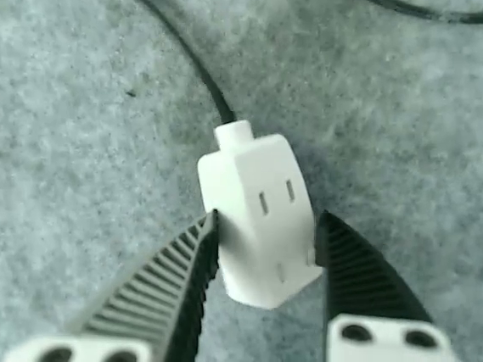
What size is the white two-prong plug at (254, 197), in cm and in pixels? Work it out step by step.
Physical size ≈ 5.6 cm
Edge pixels: (235, 122), (282, 302)
Size in the image = √((282 − 235)² + (302 − 122)²) = 186 px
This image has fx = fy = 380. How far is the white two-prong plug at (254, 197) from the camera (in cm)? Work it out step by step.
Distance = focal length × physical size ÷ size in the image = 380 × 5.6 ÷ 186 = 11.4 cm
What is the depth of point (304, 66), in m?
0.133
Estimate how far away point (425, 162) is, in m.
0.137
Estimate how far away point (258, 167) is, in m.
0.112
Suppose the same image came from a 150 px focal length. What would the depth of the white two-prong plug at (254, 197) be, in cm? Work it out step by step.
Distance = focal length × physical size ÷ size in the image = 150 × 5.6 ÷ 186 = 4.5 cm
